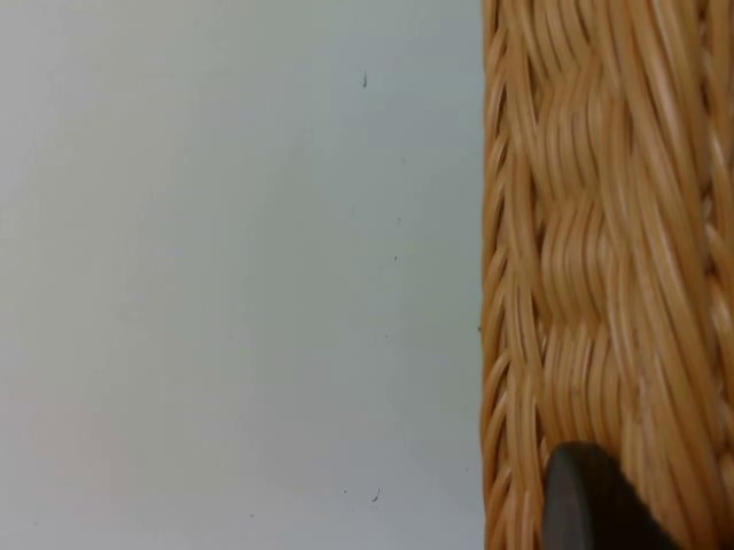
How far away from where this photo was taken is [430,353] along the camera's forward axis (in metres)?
0.321

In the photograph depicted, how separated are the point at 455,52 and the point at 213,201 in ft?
0.480

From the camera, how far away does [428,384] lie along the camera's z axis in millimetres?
319

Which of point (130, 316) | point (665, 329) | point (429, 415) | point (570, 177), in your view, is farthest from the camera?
point (429, 415)

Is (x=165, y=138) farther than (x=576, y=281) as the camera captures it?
Yes

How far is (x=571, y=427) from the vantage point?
0.377 ft

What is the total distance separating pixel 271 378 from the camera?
283 mm

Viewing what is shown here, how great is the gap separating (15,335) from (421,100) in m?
0.200

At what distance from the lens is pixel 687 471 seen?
0.094 m

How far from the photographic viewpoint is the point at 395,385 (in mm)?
311

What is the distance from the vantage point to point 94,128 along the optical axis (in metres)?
0.260

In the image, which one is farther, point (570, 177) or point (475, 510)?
point (475, 510)

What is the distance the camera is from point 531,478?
0.125m

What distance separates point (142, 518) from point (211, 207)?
0.119 meters

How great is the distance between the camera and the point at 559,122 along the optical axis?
0.395ft

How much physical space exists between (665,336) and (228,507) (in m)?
0.213

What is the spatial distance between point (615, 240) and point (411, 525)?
0.763 feet

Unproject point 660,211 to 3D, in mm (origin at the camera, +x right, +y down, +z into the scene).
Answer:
(40, -11, 98)

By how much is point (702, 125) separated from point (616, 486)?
5.1 cm

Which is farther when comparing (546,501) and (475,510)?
(475,510)

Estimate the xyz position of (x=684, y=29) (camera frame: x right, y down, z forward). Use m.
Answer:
(0.043, -0.036, 0.098)

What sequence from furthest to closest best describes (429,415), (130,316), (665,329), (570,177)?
(429,415), (130,316), (570,177), (665,329)

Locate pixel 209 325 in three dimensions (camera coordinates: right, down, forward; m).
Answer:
(-0.063, 0.015, 0.274)
